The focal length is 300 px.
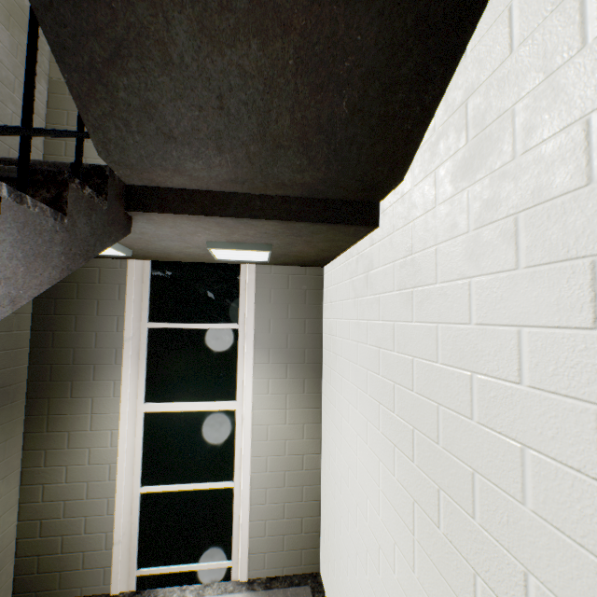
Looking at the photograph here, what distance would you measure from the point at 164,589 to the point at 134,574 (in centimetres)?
40

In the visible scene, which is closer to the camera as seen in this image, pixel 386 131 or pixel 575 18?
pixel 575 18

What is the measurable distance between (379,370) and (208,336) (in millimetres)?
2203

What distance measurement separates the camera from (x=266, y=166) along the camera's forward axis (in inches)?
58.2

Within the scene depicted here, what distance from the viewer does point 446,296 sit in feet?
3.95

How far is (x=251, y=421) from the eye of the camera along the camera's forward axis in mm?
3234

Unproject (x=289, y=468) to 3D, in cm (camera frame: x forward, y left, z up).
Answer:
(328, 10, -187)

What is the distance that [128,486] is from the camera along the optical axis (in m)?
3.10

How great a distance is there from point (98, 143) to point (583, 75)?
170 centimetres

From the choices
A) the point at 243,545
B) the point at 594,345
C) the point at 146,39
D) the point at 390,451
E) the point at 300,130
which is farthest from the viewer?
the point at 243,545

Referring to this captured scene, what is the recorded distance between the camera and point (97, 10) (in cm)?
98

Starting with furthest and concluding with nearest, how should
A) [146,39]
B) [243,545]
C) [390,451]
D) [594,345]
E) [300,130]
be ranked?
1. [243,545]
2. [390,451]
3. [300,130]
4. [146,39]
5. [594,345]

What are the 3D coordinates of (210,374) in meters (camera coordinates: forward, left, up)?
(3.40, 1.00, -0.87)

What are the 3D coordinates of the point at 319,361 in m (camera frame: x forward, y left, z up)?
(3.39, -0.24, -0.72)

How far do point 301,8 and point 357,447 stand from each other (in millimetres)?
2412

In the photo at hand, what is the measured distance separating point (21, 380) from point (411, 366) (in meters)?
3.59

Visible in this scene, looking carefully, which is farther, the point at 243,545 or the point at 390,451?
the point at 243,545

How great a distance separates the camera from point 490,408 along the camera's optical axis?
966 millimetres

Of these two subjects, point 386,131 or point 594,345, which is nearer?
point 594,345

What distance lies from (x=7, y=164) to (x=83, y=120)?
50 cm

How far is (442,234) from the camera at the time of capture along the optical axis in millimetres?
1239

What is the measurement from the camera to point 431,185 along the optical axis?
4.36 ft

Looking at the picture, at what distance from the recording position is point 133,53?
42.5 inches
